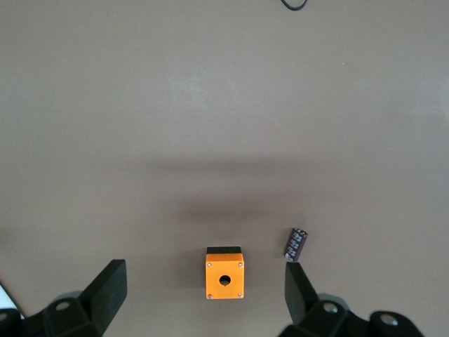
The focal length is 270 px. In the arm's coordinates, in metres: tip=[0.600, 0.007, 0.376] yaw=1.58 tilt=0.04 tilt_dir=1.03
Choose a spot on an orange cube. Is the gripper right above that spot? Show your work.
Orange cube: at (224, 273)
Where the gripper would land: (212, 173)
Error right in the picture: about 0.019 m
Error up in the picture: about -0.181 m
Picture right, in the arm's axes = (cos(yaw), sin(yaw)) = (cos(1.58), sin(1.58)) = (-0.009, 1.000)
Picture up, in the arm's axes = (-sin(yaw), cos(yaw)) = (-1.000, -0.009)
Move = error right * picture right + error up * picture up = 0.019 * (-0.009, 1.000) + (-0.181) * (-1.000, -0.009) = (0.181, 0.021) m
New position = tip + move = (0.600, 0.007) + (0.181, 0.021) = (0.781, 0.028) m
Distance to move = sqrt(0.181^2 + 0.021^2) = 0.182 m
Lined up (within 0.02 m)? 0.182 >= 0.02, so no
